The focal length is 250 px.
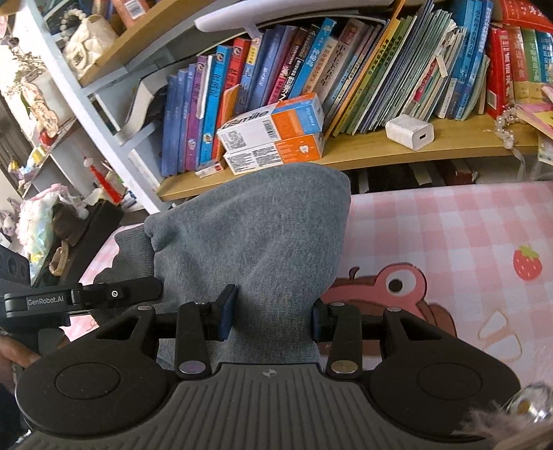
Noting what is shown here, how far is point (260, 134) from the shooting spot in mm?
330

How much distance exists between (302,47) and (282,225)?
271mm

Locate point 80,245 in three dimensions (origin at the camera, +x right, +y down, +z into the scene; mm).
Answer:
(-464, 41, 513)

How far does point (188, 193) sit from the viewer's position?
44.5cm

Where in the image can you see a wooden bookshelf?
(380, 152)

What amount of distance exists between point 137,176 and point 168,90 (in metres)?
0.169

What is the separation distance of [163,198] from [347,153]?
354 millimetres

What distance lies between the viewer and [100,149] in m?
0.391

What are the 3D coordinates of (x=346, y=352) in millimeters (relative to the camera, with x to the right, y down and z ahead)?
(21, 33, 62)

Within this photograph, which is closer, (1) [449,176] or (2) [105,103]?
(1) [449,176]

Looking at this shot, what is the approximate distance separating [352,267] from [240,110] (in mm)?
286

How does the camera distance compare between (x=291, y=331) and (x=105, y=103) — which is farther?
(x=105, y=103)

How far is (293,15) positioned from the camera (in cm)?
23.7

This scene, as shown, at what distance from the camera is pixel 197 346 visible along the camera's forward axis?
6.5cm

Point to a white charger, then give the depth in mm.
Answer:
(410, 133), 253 mm

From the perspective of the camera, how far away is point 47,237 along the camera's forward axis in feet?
1.548

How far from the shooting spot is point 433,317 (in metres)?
0.170

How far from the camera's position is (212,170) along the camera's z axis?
17.17 inches

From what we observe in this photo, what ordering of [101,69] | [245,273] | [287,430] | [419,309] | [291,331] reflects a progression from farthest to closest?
1. [101,69]
2. [419,309]
3. [245,273]
4. [291,331]
5. [287,430]
